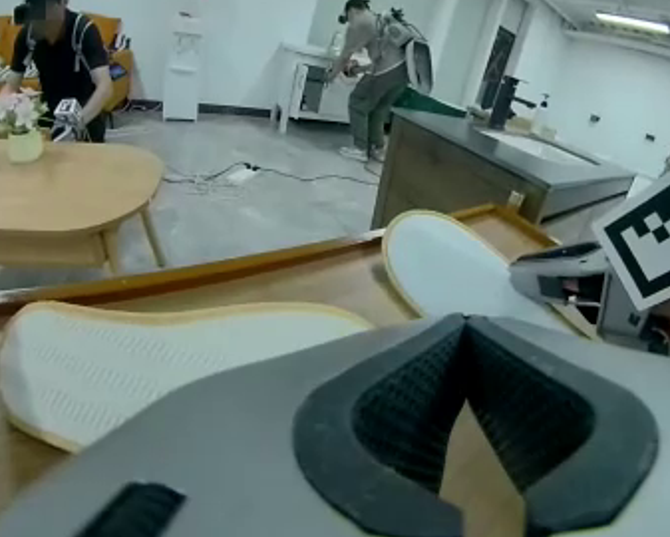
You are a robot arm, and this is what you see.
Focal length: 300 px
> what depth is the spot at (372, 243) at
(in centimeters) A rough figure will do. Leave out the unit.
34
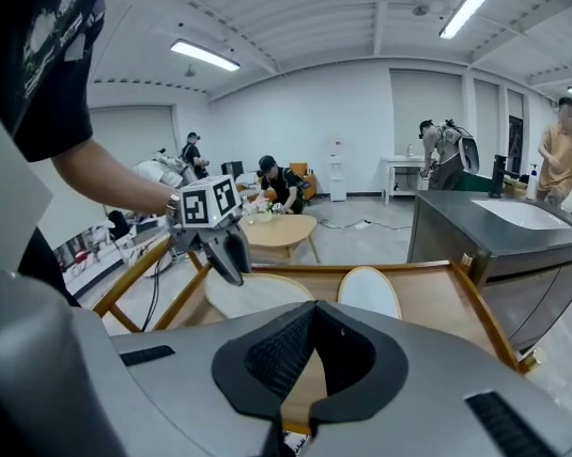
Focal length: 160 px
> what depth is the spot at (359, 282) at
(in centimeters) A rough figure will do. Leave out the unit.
29
